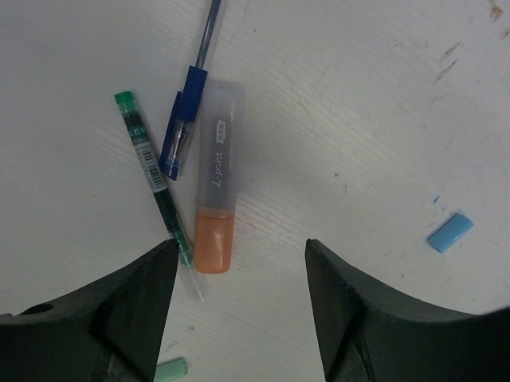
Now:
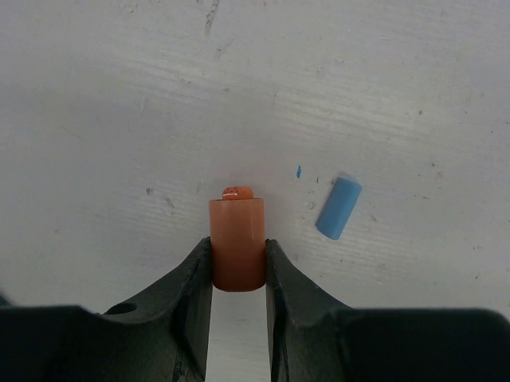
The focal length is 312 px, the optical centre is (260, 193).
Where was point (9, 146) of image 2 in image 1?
[253, 100]
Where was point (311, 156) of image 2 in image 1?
[448, 192]
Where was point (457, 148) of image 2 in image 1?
out of view
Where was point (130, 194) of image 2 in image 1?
[321, 172]
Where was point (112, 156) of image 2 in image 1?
[325, 139]
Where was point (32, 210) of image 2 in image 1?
[241, 155]
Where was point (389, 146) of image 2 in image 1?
[494, 203]
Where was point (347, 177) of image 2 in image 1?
[463, 215]
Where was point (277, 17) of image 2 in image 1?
[479, 94]
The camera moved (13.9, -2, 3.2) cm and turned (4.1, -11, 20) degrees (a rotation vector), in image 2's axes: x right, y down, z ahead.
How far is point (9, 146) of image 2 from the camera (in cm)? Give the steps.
In image 1: (253, 100)
Lens distortion: small
Corrected for the turn = (253, 100) rotated by (-4.1, 11, -20) degrees = (284, 121)
Disparity in x = 284 - 9 = 275 px
Pixels from centre = 284 - 260 = 24 px
Depth = (focal length · move right - pixels from centre · move ahead) / disparity = (312 · 13.9 - 24 · 3.2) / 275 = (4336.8 - 76.8) / 275 = 4260 / 275 = 15.5 cm
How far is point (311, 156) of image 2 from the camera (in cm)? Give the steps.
In image 1: (448, 192)
Lens distortion: small
Corrected for the turn = (448, 192) rotated by (-4.1, 11, -20) degrees = (529, 131)
Disparity in x = 529 - 311 = 218 px
Pixels from centre = 529 - 260 = 269 px
Depth = (focal length · move right - pixels from centre · move ahead) / disparity = (312 · 13.9 - 269 · 3.2) / 218 = (4336.8 - 860.8) / 218 = 3476 / 218 = 15.9 cm
